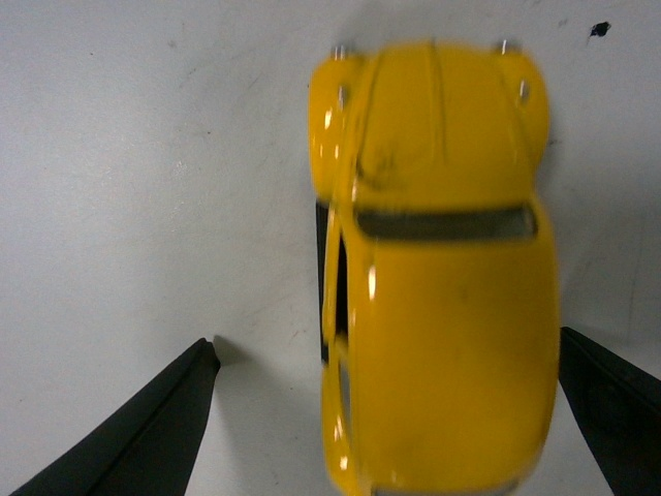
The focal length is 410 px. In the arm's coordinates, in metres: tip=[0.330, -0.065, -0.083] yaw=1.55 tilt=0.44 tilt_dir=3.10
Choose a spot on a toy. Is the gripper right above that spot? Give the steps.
Toy: at (439, 269)
Where the gripper would land: (363, 345)
Offset right in the picture ≈ 0.010 m
Offset up in the picture ≈ 0.022 m
Picture right, in the arm's axes = (cos(yaw), sin(yaw)) = (cos(1.55), sin(1.55)) = (0.021, 1.000)
Picture up, in the arm's axes = (-sin(yaw), cos(yaw)) = (-1.000, 0.021)
Move = offset right * picture right + offset up * picture up = 0.010 * (0.021, 1.000) + 0.022 * (-1.000, 0.021) = (-0.022, 0.010) m
Target = tip + move = (0.330, -0.065) + (-0.022, 0.010) = (0.308, -0.055) m
Distance to move = sqrt((-0.022)^2 + 0.010^2) = 0.024 m
Lined up (within 0.02 m)? 0.024 >= 0.02, so no
